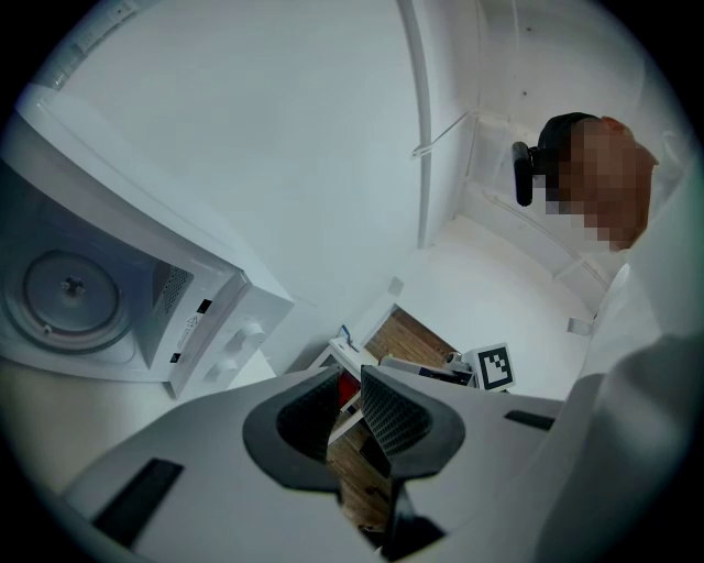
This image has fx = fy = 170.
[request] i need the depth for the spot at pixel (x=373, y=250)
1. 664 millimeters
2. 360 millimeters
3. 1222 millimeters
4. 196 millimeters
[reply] 3.
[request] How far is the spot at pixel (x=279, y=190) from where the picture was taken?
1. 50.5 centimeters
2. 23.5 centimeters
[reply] 1.
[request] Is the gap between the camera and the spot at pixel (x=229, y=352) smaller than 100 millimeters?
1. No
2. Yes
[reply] 1.
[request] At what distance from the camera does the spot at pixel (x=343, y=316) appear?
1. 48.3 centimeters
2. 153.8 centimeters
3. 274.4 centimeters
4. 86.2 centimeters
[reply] 2.
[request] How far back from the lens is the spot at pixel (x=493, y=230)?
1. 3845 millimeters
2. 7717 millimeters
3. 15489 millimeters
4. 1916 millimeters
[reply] 4.
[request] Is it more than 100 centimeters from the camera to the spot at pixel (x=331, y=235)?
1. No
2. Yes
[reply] 1.
